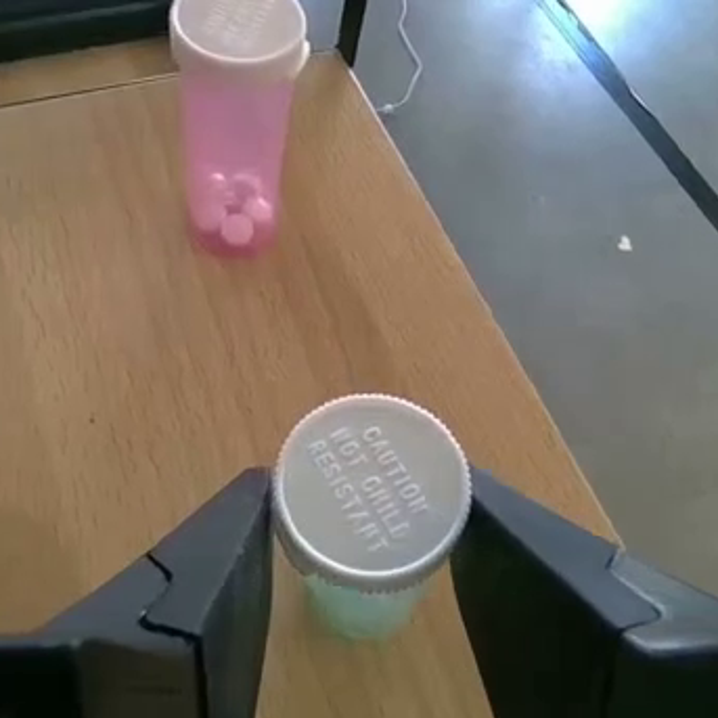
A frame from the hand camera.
### Must the pink bottle near (237, 38) travel right to line up horizontally with the gripper, which stays where it is?
a: No
b: Yes
b: Yes

### Down or up in the picture: which way must the pink bottle near (237, 38) go to end up at the white cap near (371, 482)?
a: down
b: up
a: down

### Consider the white cap near (371, 482). Is the pink bottle near (237, 38) to its right or its left in the image?
a: left
b: right
a: left

